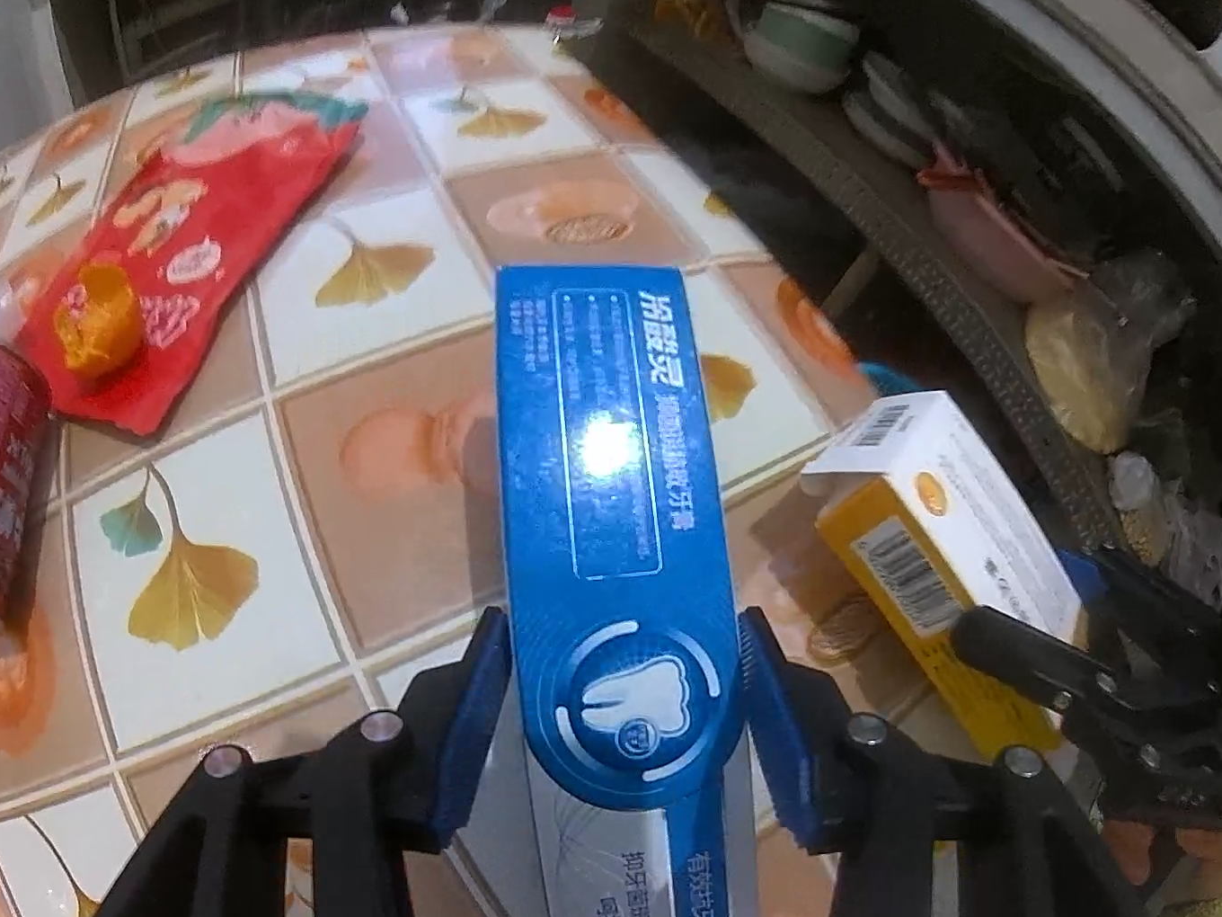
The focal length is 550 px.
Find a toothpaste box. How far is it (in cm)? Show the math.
Location: (622, 597)
Edges: (515, 667), (737, 645)
Apparent size = √((737 − 515)² + (667 − 645)²) = 223 px
Physical size ≈ 4.5 cm
Distance from the camera = focal length × physical size ÷ apparent size = 550 × 4.5 ÷ 223 = 11.1 cm
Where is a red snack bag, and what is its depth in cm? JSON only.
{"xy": [208, 207], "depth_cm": 18.6}
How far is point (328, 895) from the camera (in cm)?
4.3
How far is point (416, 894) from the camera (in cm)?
11.4
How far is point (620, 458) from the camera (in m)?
0.115
